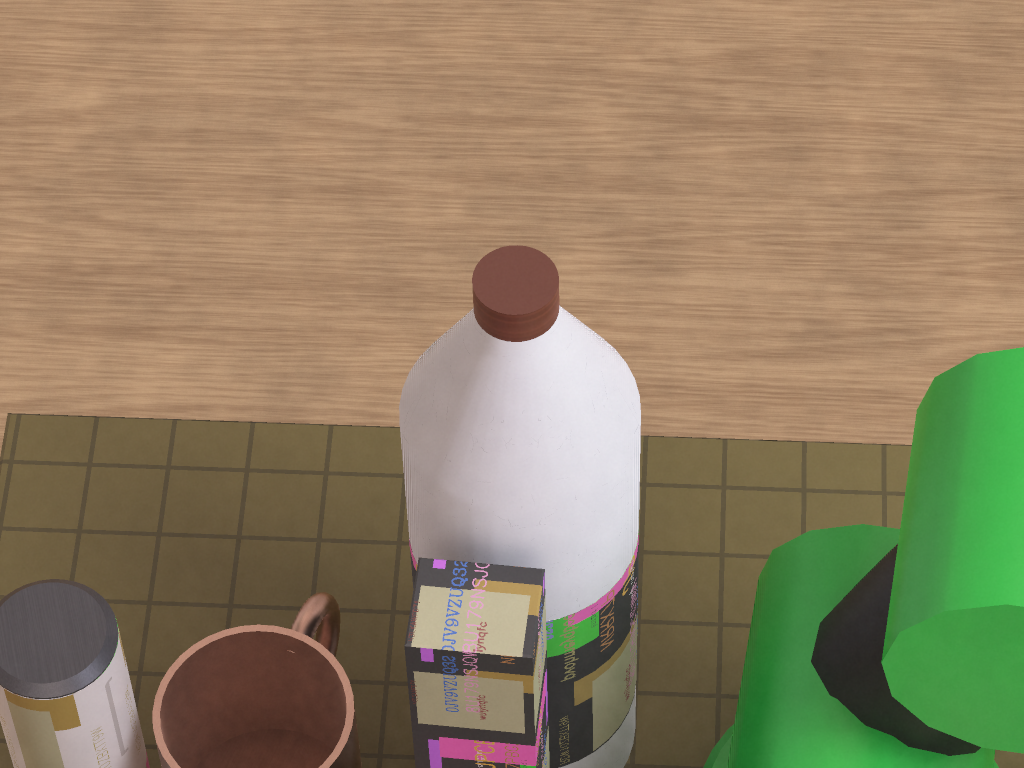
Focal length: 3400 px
distance from camera to the bottle at (537, 484)? Use a full sentence.
In this image, the depth of the bottle at (537, 484) is roughly 1.20 metres.
Camera distance of the mug at (261, 698)? Use a full sentence.
The picture puts the mug at (261, 698) at a depth of 1.40 metres.
At what distance from the camera does the spot at pixel (853, 626) appear? Use a full sentence.
As far as I can tell, the spot at pixel (853, 626) is 1.22 metres from the camera.
